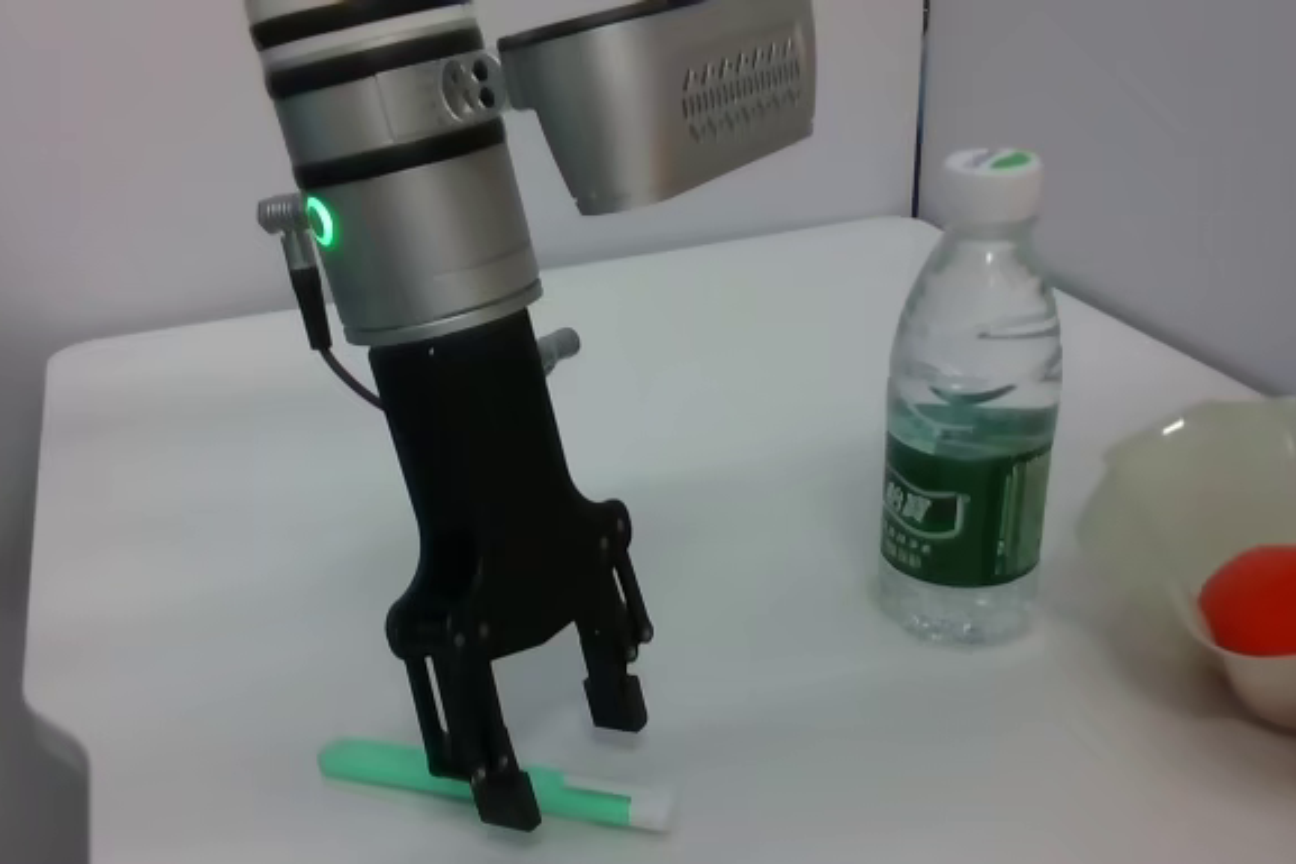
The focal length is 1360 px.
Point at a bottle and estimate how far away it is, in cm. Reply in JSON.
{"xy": [975, 387], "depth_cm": 46.5}
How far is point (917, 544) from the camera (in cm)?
50.0
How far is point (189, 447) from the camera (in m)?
0.705
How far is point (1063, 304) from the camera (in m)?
0.823
